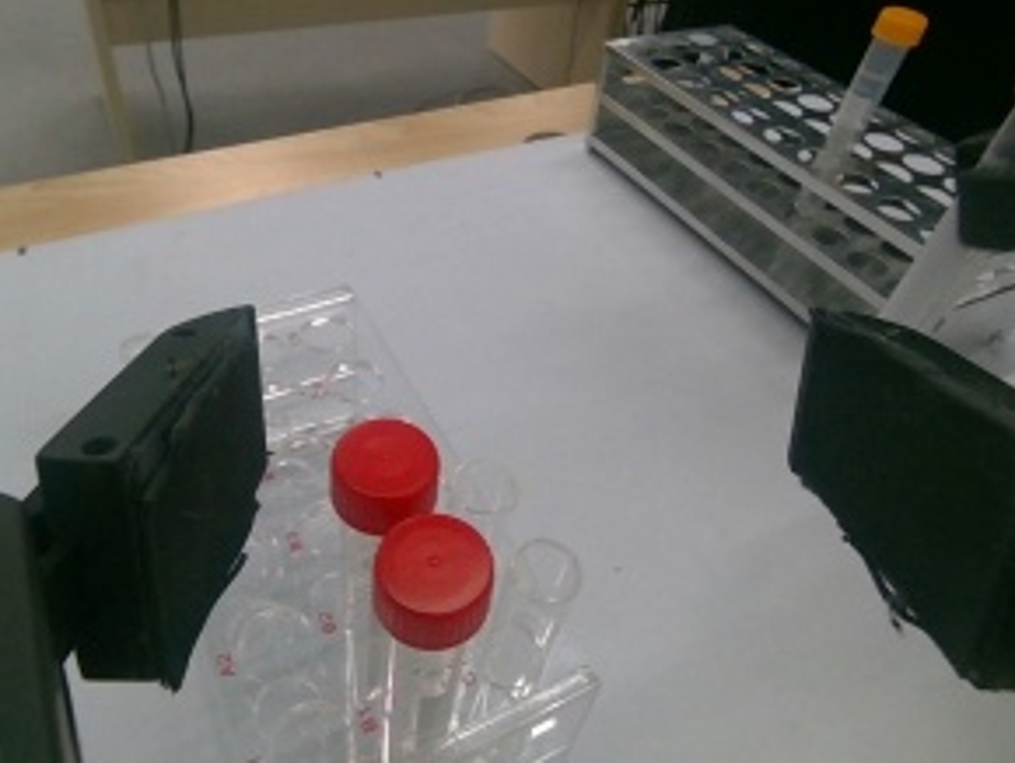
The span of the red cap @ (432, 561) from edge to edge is 19 millimeters.
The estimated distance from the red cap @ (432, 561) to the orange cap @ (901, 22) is 360 millimeters.
